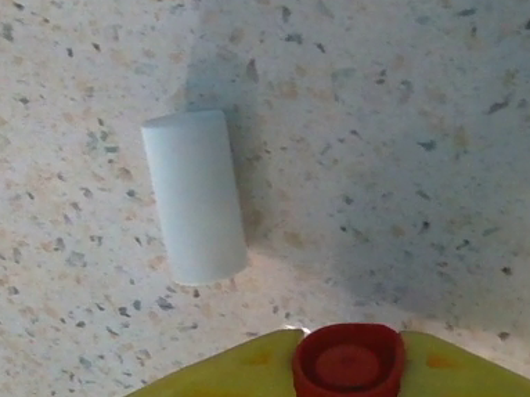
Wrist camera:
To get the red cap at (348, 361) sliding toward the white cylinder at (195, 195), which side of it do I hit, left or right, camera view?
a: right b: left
a
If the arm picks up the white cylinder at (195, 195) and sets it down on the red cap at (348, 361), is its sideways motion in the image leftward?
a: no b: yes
a
